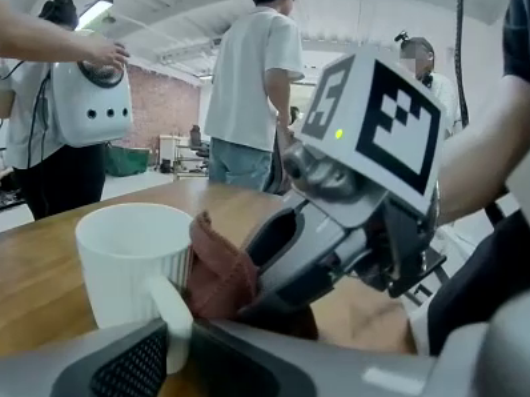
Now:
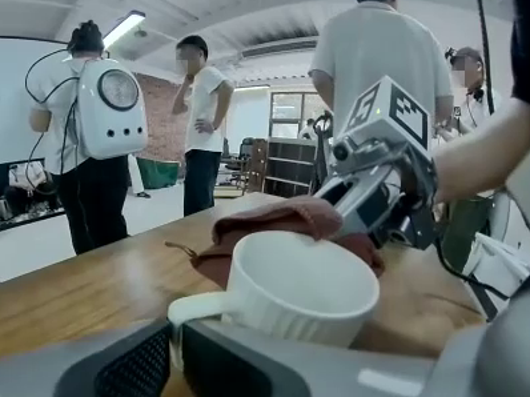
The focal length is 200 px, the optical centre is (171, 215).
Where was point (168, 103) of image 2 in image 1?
[139, 89]
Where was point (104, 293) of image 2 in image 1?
[7, 258]
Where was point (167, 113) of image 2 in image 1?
[138, 100]
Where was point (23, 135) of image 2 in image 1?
out of view
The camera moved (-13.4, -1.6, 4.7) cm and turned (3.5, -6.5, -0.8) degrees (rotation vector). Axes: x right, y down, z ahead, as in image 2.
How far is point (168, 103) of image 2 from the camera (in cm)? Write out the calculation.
Match in image 1: (139, 89)
Lens distortion: too large to triangulate
Estimated depth ≈ 384.2 cm
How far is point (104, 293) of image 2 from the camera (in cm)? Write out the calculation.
Match in image 1: (7, 258)
Lens distortion: too large to triangulate
Estimated depth ≈ 21.7 cm
